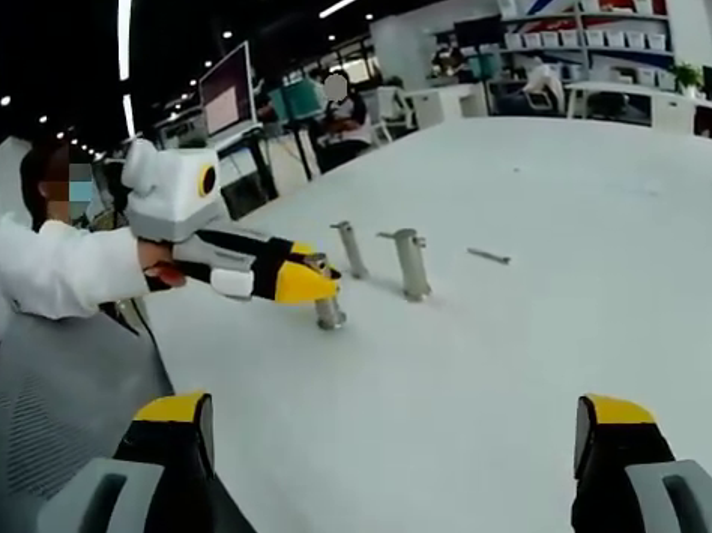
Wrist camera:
Q1. Find the depth of the surface at (137, 394).
A. 24.3 centimetres B. 11.9 centimetres C. 2.9 centimetres D. 5.9 centimetres
A1. A.

Q2. Camera-to-tall steel pin at (407, 263) range?
A. 221.0 centimetres B. 54.1 centimetres C. 26.8 centimetres D. 109.4 centimetres
A2. C.

Q3. Am I right that the surface at (380, 36) is closer to the camera than the surface at (517, 499), or not?
A. No B. Yes
A3. A.

Q4. Which is closer to where the photo was taken from, the surface at (359, 81) or the surface at (116, 331)?
A. the surface at (116, 331) B. the surface at (359, 81)
A4. A.

